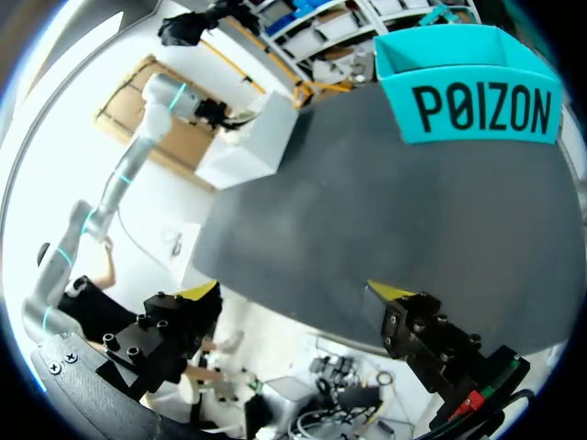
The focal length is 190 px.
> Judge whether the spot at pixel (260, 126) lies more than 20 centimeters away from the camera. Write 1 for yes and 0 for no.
1
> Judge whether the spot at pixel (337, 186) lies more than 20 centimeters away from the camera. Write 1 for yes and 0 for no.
1
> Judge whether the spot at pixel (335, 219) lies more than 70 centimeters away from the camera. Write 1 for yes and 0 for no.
0
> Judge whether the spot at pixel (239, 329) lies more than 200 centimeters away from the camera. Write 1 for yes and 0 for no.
0
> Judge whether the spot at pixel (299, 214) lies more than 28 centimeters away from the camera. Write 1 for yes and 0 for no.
1
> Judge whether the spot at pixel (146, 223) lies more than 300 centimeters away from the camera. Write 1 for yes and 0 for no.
0
